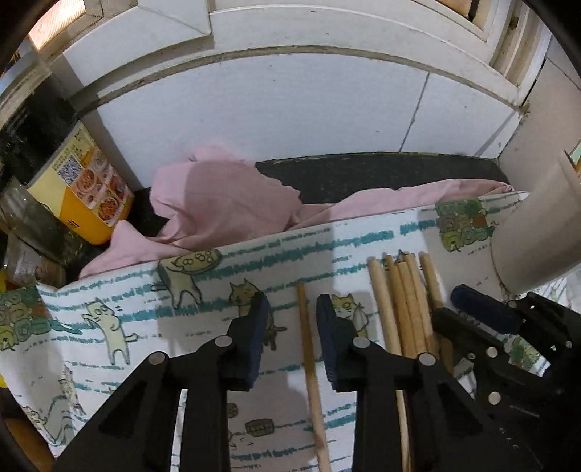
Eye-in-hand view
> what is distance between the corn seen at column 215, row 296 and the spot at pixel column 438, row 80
Not found.
> Does this frame include the crumpled pink rag?
Yes.
